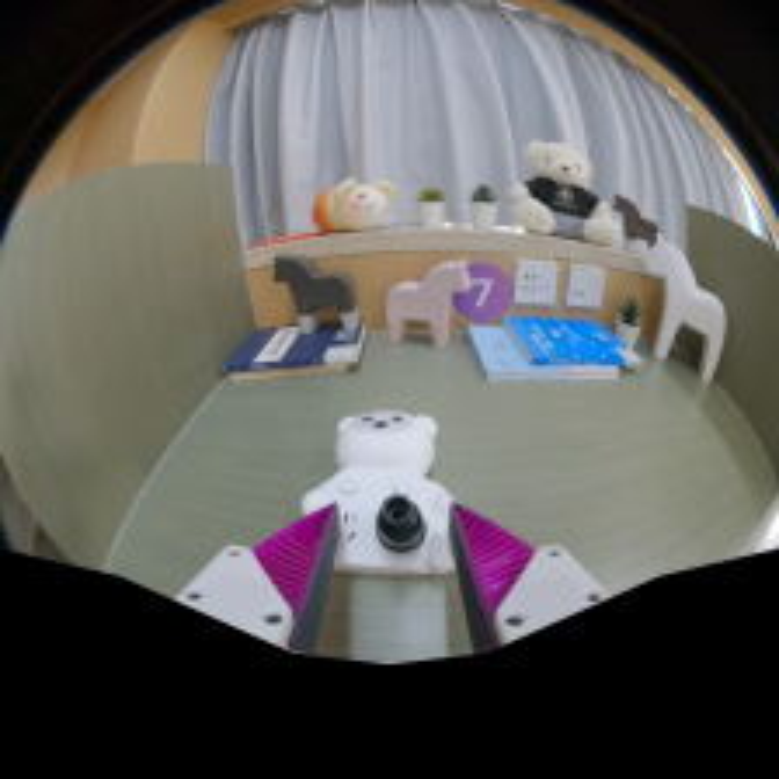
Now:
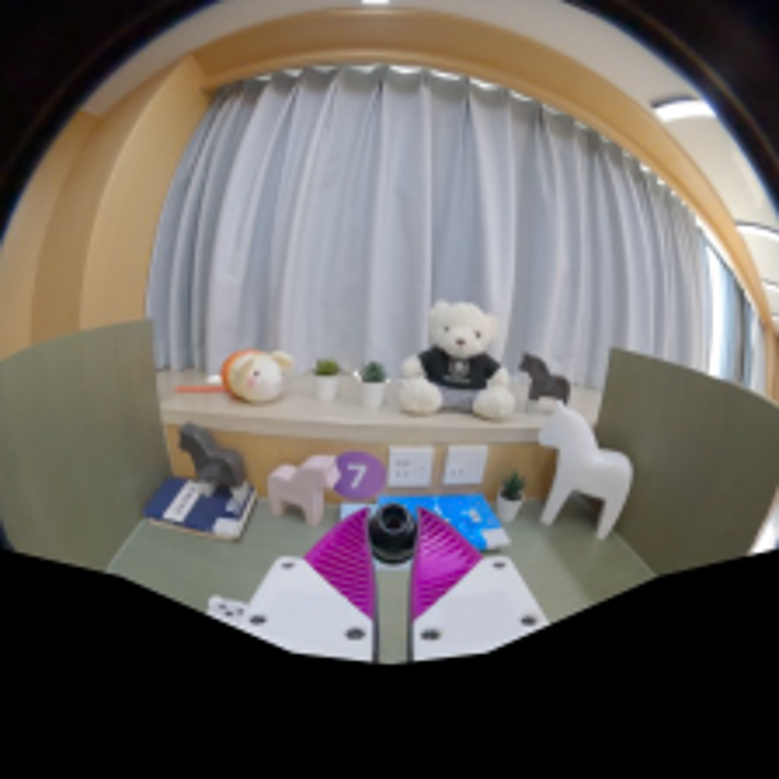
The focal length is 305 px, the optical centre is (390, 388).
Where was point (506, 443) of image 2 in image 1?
[618, 269]
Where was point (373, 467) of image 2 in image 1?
[499, 282]
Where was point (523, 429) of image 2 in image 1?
[631, 258]
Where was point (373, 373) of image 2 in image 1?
[483, 195]
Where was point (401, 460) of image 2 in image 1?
[529, 273]
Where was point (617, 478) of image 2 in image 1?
[715, 316]
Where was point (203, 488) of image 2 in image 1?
[302, 326]
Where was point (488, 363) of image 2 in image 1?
[589, 196]
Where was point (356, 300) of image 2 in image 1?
[437, 155]
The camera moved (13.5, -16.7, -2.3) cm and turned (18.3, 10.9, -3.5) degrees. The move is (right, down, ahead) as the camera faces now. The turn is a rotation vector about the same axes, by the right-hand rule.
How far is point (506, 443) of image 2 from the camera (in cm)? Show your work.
Same point in image 1: (618, 269)
Lens distortion: too large to triangulate
Depth by eye ~ 60.4 cm
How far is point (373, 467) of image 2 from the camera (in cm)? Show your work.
Same point in image 1: (499, 282)
Lens distortion: too large to triangulate
Depth by eye ~ 58.9 cm
